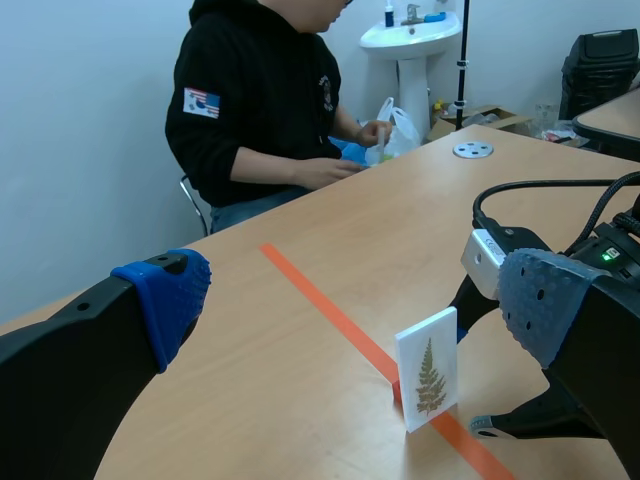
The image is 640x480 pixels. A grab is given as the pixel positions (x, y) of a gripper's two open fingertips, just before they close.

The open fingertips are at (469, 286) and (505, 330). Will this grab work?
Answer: No

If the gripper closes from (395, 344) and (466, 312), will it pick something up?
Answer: No

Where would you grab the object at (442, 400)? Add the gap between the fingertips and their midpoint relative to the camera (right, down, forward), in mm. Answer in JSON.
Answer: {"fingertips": [[393, 375], [468, 337]], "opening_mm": 68, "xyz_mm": [82, 81, 295]}

